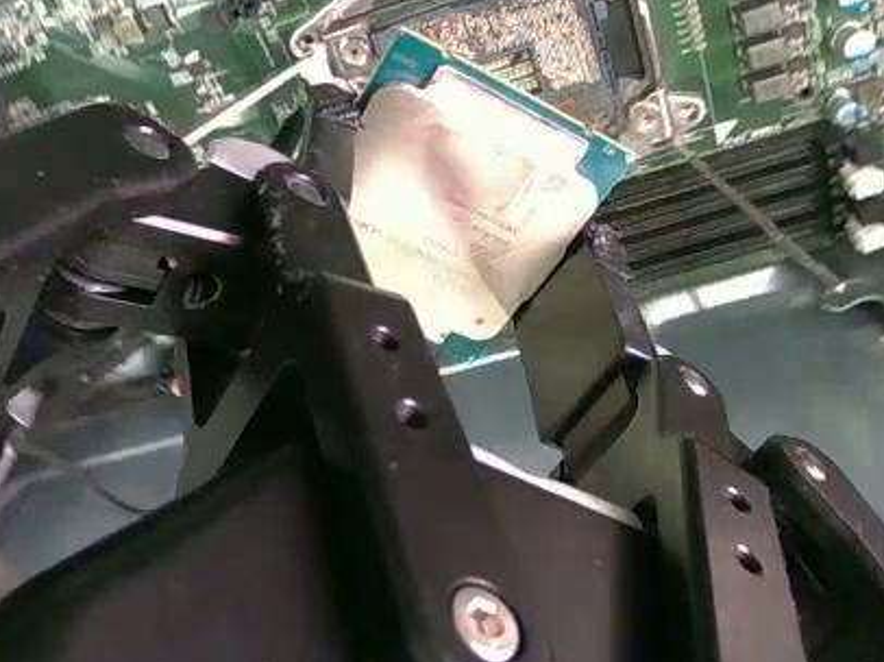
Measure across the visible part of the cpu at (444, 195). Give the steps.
Actual span ≈ 4.0 cm
Edge pixels: (356, 145), (556, 259)
Span in the image = √((556 − 356)² + (259 − 145)²) = 230 px
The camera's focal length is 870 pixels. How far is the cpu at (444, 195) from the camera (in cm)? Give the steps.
Depth = focal length × actual span / span in the image = 870 × 4.0 / 230 = 15.1 cm
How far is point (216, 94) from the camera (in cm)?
24.7
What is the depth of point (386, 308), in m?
0.092
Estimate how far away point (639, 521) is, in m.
0.096
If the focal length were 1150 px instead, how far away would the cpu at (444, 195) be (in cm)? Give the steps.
Depth = focal length × actual span / span in the image = 1150 × 4.0 / 230 = 20.0 cm
